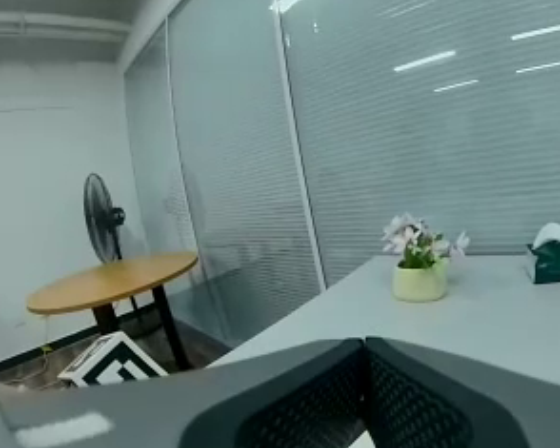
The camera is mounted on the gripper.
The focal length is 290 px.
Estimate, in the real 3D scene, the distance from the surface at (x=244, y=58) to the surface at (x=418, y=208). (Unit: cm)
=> 103.8
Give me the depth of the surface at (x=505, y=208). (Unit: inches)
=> 24.4
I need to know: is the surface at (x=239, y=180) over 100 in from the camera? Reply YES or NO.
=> NO
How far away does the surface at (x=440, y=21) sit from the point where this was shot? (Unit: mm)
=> 612
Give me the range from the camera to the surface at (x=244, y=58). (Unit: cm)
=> 124.5
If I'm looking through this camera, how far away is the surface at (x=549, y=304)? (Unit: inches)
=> 14.4
